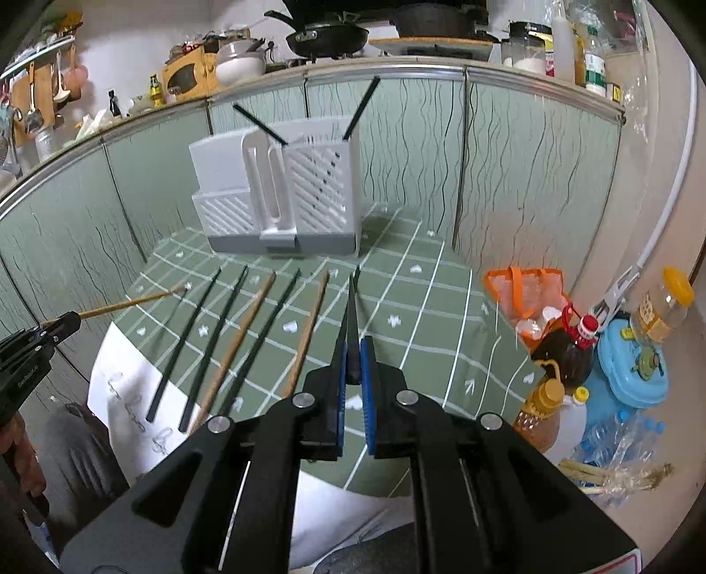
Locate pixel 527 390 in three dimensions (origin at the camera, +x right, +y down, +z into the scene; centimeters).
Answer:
(21.2, 12.8, 25.4)

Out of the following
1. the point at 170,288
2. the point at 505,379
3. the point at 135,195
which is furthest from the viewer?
the point at 135,195

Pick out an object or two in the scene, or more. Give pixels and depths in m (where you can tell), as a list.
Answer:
- black chopstick (351, 305)
- blue container (627, 365)
- orange bag (525, 292): 0.589 m

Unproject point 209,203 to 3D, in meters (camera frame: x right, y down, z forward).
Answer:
(-0.202, -0.114, 0.342)

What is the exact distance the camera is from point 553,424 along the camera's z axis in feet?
1.040

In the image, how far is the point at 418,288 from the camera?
1.059 feet

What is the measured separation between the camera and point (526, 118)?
45.6 centimetres

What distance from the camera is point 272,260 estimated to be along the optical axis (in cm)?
38.4

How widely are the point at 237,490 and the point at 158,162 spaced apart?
999 millimetres

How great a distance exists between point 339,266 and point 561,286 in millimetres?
613

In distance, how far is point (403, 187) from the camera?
0.731 meters

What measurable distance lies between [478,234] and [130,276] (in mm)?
1108

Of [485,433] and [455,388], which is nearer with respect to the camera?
[485,433]

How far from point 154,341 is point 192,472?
0.302 metres

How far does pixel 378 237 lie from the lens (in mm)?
419

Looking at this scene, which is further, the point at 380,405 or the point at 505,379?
the point at 505,379

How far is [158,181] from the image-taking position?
2.327 feet

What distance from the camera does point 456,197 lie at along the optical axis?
0.677 metres
